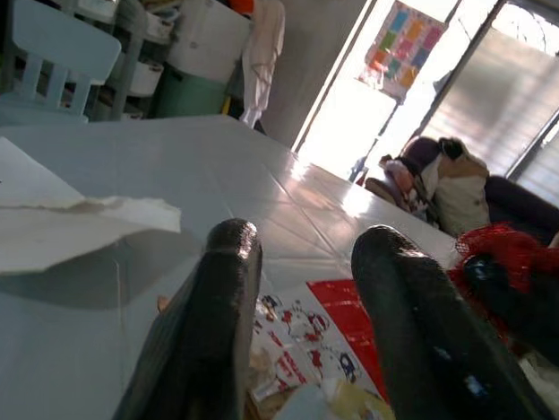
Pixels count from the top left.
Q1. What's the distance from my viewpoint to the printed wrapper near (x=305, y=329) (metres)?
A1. ~0.234 m

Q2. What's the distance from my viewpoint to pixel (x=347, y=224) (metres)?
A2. ~0.504 m

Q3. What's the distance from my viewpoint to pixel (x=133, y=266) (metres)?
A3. ~0.229 m

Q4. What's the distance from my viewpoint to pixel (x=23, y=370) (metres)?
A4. ~0.146 m

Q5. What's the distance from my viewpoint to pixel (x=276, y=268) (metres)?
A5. ~0.304 m

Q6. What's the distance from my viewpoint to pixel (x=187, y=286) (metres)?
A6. ~0.072 m

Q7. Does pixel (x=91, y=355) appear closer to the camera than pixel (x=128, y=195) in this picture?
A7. yes

